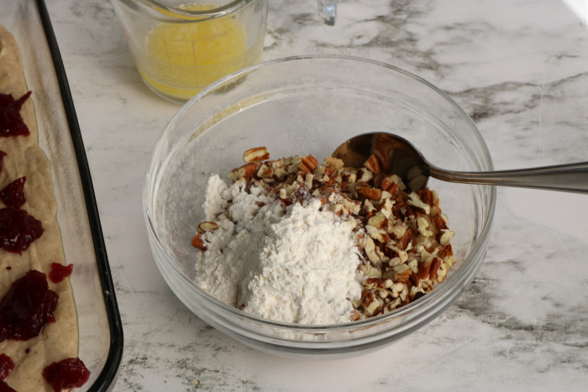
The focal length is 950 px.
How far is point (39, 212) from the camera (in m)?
0.55
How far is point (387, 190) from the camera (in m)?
0.52
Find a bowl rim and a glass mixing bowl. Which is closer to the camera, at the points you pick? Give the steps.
Bowl rim: at (342, 326), depth ≈ 43.8 cm
Glass mixing bowl: at (317, 131), depth ≈ 58.0 cm
Comparison: 43.8 < 58.0
Closer: bowl rim
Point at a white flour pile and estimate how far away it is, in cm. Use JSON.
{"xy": [278, 258], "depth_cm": 46.9}
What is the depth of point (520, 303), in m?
0.53
